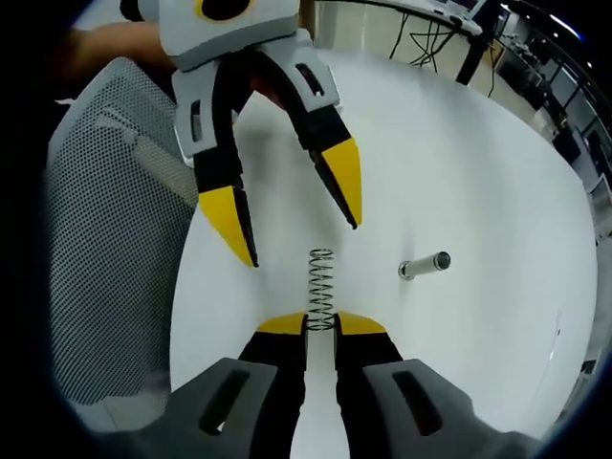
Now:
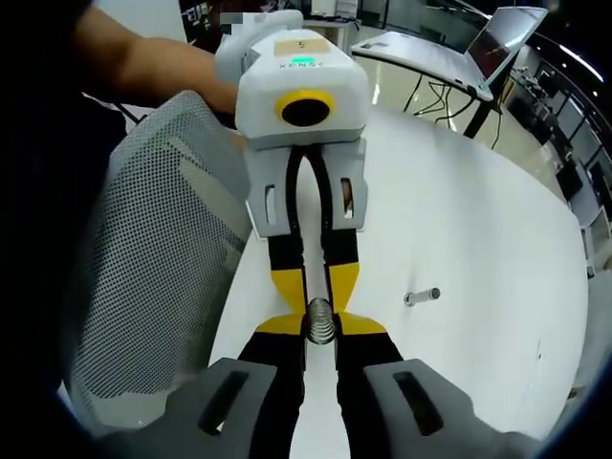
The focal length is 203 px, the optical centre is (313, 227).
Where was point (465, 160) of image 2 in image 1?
[459, 104]
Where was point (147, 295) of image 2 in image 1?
[94, 286]
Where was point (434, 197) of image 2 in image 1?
[428, 140]
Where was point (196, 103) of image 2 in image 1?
[126, 67]
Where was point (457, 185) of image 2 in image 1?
[454, 130]
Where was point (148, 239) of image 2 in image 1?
[86, 223]
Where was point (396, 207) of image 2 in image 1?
[380, 151]
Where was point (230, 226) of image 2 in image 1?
[181, 195]
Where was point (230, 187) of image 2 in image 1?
[176, 151]
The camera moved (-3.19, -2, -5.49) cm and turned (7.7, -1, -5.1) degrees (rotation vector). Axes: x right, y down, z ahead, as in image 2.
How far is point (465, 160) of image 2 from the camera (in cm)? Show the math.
In image 1: (459, 104)
Lens distortion: too large to triangulate
Depth by eye ≈ 31.0 cm
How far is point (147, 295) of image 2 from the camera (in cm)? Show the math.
In image 1: (94, 286)
Lens distortion: too large to triangulate
Depth by eye ≈ 13.9 cm
